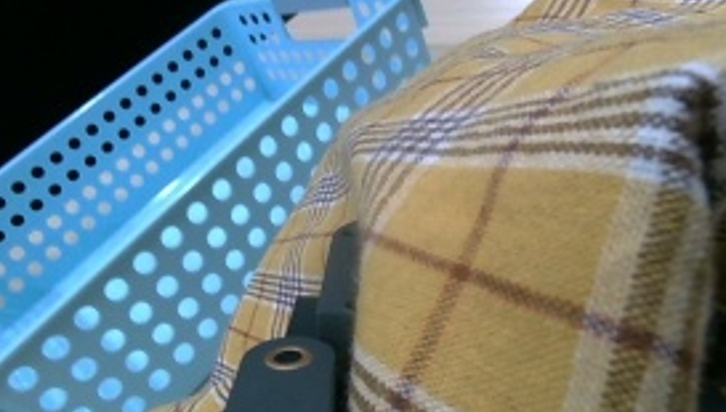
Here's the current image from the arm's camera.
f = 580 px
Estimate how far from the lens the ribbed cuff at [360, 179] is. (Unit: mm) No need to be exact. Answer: I don't see any ribbed cuff in this image.
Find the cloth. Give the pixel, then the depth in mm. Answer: [559, 237], 58 millimetres
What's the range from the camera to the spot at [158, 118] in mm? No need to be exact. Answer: 433 millimetres
